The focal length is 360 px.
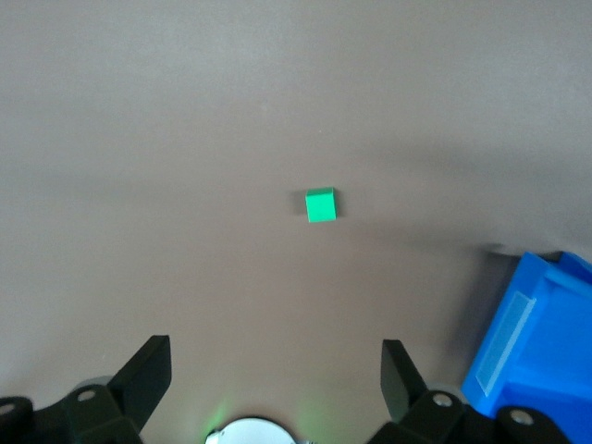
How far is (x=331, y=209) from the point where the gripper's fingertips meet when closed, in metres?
0.31

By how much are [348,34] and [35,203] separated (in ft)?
1.61

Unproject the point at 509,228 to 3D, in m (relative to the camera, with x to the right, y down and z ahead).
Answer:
(0.268, 0.004, 0.453)

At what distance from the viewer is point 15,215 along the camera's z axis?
0.53 m

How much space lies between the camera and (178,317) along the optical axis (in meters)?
0.56

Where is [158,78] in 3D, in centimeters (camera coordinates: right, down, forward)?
(-17.3, -18.2, 43.9)

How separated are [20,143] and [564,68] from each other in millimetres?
684

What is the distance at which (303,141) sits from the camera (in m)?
0.45

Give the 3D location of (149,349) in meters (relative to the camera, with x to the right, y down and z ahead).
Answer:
(-0.056, 0.047, 0.135)

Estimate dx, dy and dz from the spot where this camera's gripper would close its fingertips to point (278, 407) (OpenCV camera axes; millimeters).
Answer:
(-23, 243, 435)

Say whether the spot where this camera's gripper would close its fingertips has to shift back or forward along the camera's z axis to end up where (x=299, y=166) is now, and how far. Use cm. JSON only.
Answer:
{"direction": "forward", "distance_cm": 29.3}

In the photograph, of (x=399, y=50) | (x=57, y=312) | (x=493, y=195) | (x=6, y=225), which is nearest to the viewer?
(x=399, y=50)

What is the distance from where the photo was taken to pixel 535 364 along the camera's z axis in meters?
0.51

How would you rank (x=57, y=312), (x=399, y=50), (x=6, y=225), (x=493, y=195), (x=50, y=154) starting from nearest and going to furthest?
(x=399, y=50) < (x=493, y=195) < (x=50, y=154) < (x=6, y=225) < (x=57, y=312)

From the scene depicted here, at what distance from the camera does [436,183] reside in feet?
1.46

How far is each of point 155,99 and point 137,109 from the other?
3.0cm

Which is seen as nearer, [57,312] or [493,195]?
[493,195]

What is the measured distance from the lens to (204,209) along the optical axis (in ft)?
1.62

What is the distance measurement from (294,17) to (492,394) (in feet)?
1.72

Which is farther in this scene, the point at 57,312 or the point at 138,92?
the point at 57,312

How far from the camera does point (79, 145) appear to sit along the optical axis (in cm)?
48.2

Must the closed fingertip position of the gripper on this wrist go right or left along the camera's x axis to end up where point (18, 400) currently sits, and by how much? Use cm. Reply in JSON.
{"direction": "left", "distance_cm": 7.0}

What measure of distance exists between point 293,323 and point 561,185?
1.295ft

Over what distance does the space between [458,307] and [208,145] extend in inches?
15.95

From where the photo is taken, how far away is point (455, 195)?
44.7cm

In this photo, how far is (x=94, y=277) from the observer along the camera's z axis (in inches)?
21.78

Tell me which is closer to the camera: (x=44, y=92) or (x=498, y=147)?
(x=498, y=147)
